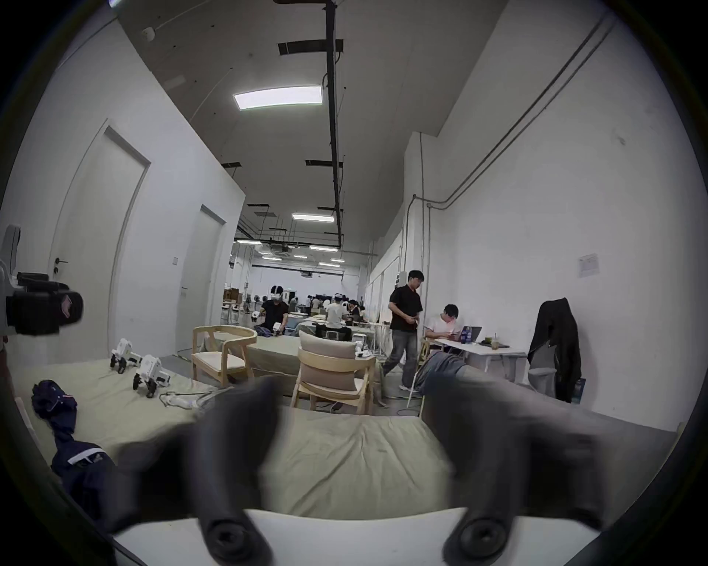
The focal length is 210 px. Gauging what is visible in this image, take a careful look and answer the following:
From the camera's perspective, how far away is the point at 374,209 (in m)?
8.28

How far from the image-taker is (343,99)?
336.0 centimetres

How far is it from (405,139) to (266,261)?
6.49 m

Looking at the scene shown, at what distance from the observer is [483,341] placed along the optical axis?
2.02 m

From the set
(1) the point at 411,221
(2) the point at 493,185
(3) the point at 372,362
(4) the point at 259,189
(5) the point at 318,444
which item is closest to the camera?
(5) the point at 318,444

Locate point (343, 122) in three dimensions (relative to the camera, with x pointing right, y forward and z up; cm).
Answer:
(-24.7, 407.2, 387.4)

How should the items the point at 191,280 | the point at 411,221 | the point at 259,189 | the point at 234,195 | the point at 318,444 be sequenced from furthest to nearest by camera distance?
the point at 259,189 > the point at 411,221 > the point at 234,195 > the point at 191,280 > the point at 318,444

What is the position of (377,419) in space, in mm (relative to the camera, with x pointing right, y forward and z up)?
(120, 936, -703)

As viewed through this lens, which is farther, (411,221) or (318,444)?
(411,221)

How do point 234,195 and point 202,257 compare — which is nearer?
point 202,257

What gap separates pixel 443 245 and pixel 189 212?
4.33m

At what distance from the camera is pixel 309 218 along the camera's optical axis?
581.8cm

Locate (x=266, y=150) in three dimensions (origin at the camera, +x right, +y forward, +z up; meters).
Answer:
(-2.583, 5.025, 3.940)

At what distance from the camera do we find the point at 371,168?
580.0cm

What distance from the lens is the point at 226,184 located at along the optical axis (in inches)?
119.96

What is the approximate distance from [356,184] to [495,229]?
18.006ft

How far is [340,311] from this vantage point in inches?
197.58

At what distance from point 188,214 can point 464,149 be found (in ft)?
15.21

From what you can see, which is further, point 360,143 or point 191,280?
point 360,143

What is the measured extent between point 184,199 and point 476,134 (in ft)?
14.94

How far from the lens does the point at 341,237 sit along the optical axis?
834.7 centimetres

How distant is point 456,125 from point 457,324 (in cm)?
391.4

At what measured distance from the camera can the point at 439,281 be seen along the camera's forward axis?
3670 mm
